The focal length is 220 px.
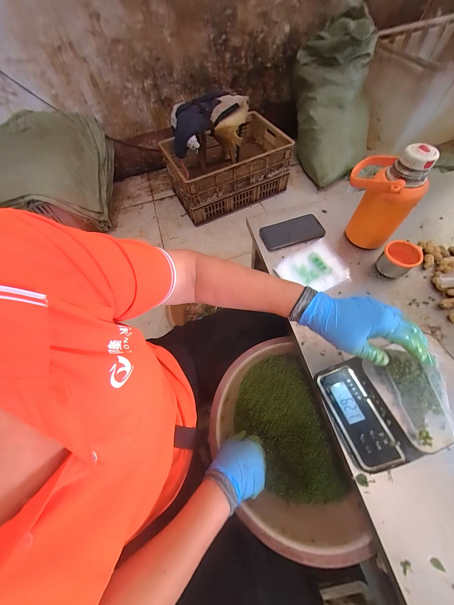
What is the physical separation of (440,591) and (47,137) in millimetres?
2061

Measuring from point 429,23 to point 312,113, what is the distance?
1002 millimetres

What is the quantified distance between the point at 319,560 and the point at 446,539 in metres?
0.180

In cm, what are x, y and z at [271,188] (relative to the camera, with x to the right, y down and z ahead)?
(26.8, -69.4, 135.0)

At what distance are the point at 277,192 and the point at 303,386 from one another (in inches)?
49.85

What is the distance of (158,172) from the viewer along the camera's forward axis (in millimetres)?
1641

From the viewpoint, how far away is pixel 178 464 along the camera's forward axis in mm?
362

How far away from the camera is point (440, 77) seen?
3.671 ft

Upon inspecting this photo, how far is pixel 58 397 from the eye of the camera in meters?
0.163

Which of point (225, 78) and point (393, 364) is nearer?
point (393, 364)

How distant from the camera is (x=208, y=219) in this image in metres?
1.293

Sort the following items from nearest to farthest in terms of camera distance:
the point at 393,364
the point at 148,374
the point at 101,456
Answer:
1. the point at 101,456
2. the point at 148,374
3. the point at 393,364

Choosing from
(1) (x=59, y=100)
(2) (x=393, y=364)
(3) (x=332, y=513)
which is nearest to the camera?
(2) (x=393, y=364)

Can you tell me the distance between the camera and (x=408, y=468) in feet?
1.112

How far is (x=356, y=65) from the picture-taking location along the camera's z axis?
1.166m

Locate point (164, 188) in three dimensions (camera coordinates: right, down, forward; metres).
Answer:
(-0.448, -0.821, 1.600)

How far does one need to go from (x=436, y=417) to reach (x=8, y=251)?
531 millimetres

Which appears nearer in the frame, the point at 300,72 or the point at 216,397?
the point at 216,397

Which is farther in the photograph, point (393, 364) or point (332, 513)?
point (332, 513)

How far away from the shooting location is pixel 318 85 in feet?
4.222

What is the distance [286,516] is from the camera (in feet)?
1.393

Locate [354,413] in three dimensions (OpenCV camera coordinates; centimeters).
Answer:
(20.4, 17.8, 35.4)
